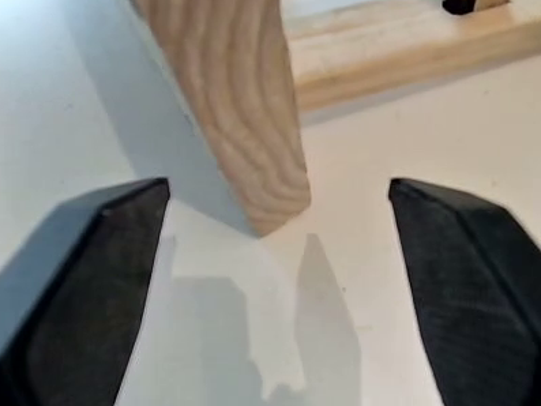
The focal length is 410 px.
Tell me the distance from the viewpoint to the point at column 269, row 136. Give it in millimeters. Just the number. 118
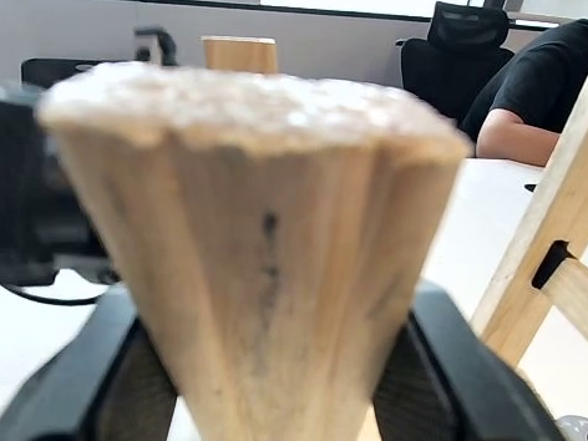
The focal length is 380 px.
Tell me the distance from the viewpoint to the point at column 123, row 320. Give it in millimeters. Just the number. 61
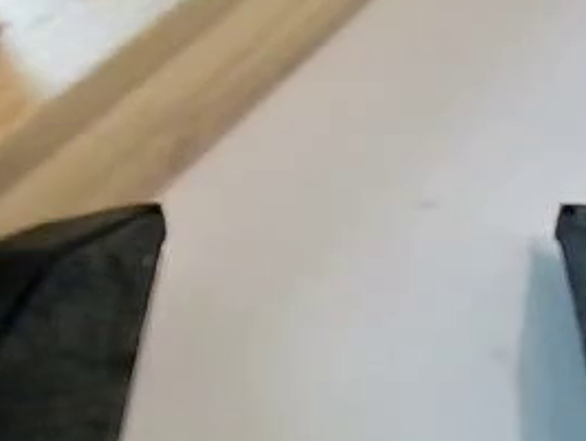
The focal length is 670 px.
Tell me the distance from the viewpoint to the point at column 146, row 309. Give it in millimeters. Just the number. 95
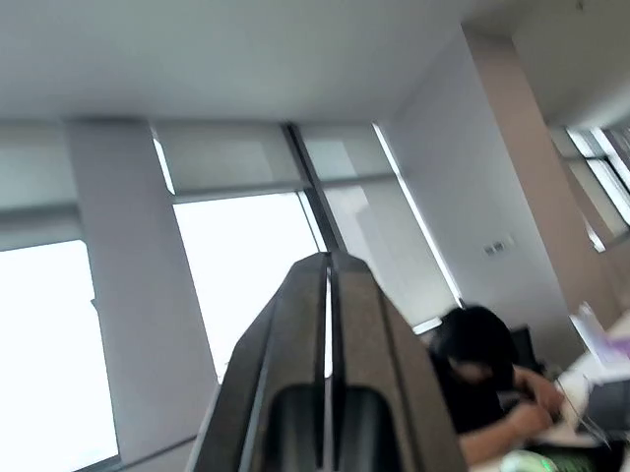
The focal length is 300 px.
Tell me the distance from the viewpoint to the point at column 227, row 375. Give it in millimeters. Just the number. 62
